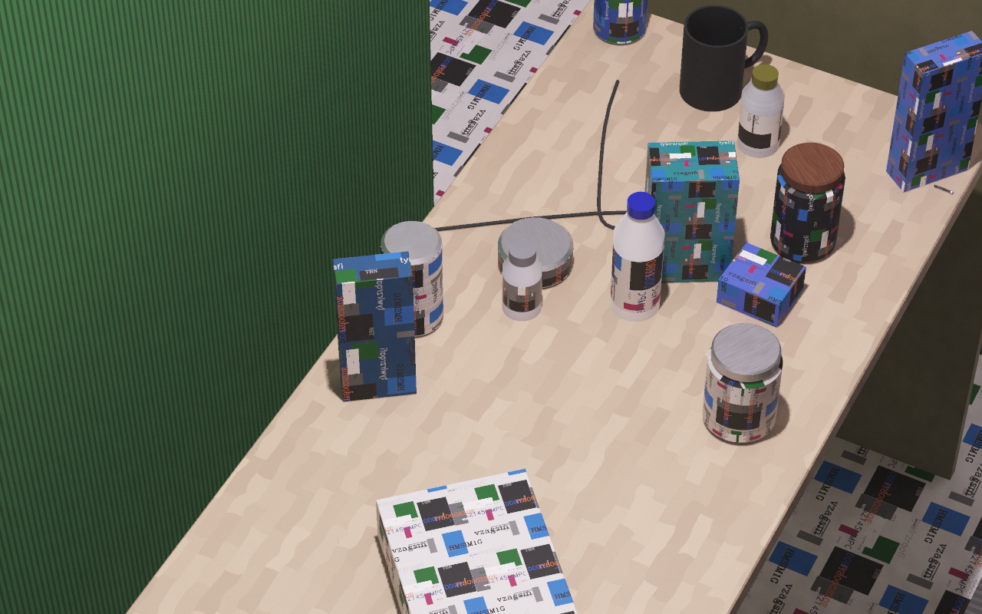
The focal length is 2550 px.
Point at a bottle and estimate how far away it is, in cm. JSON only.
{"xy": [522, 282], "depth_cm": 278.4}
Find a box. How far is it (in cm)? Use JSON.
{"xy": [761, 284], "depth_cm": 281.6}
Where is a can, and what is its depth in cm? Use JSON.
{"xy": [546, 244], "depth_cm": 286.2}
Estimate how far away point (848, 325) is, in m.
2.827
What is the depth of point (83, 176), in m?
2.684
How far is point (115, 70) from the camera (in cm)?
266.8
